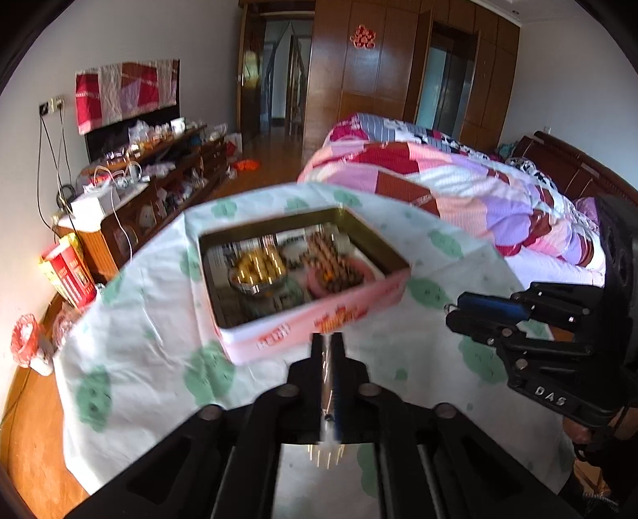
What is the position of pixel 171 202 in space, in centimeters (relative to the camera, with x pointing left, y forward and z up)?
(92.3, 133.8, 37.0)

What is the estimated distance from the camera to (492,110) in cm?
214.2

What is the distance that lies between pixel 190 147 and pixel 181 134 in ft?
0.904

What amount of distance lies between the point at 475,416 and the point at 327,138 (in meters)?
1.826

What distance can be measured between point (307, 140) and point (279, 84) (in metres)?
2.213

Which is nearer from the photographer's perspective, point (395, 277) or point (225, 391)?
point (225, 391)

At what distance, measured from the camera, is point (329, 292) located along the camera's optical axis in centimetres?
25.4

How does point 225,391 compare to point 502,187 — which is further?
point 502,187

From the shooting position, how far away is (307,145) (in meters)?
2.996

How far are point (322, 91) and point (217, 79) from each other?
48.65 inches

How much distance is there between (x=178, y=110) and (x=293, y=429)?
2.096 meters

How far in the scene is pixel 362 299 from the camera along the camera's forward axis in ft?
0.727

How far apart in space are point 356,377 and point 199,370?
0.159m

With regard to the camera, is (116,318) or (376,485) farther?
(116,318)

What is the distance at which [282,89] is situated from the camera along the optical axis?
157.90 inches

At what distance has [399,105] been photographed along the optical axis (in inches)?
97.94

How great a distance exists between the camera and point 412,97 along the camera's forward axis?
91.01 inches

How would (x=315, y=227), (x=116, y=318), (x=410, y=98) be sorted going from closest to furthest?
(x=116, y=318)
(x=315, y=227)
(x=410, y=98)

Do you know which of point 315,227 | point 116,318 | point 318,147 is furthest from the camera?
point 318,147

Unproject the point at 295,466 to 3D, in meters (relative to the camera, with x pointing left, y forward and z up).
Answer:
(0.017, 0.129, -0.144)

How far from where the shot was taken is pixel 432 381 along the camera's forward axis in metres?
0.190

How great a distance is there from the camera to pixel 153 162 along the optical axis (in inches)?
47.06

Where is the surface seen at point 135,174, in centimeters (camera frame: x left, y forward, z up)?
(88.8, 91.5, 42.8)
